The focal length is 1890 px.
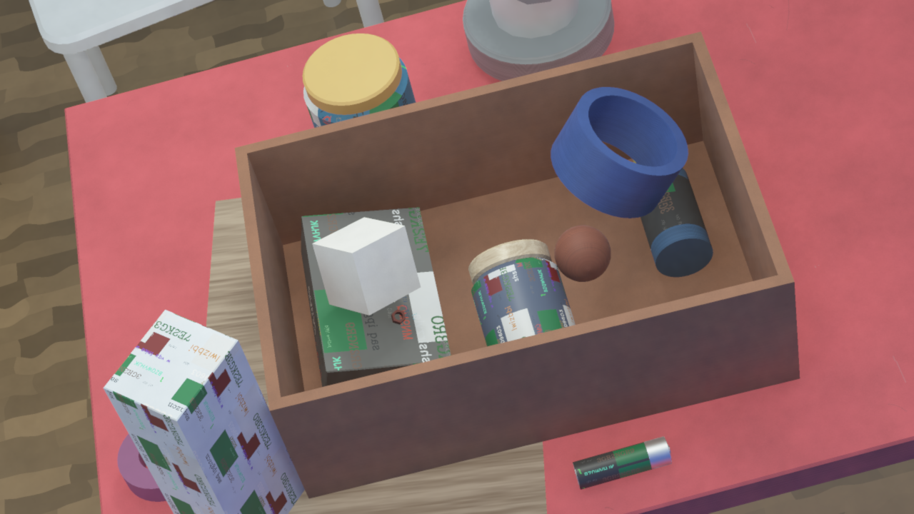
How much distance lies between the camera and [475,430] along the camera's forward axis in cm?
139.7

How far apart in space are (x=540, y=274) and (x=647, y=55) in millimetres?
211

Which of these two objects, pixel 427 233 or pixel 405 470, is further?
pixel 427 233

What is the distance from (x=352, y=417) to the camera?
4.458 ft

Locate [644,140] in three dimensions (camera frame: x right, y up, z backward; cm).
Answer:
(14.8, 9.1, -149.1)

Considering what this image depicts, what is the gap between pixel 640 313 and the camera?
4.371 feet

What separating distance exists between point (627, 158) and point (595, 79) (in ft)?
0.34

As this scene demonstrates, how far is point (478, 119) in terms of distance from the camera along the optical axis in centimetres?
151.1

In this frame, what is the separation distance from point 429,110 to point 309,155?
10.3cm

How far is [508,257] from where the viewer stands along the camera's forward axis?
1.41m

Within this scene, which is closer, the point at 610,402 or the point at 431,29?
the point at 610,402

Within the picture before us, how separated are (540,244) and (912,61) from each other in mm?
398

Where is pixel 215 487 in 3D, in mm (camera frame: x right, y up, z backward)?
(-168, -160, -1319)

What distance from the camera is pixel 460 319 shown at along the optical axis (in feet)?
4.94

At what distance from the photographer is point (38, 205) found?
2842 mm

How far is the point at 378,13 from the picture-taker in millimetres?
2531

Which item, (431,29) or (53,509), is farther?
(53,509)
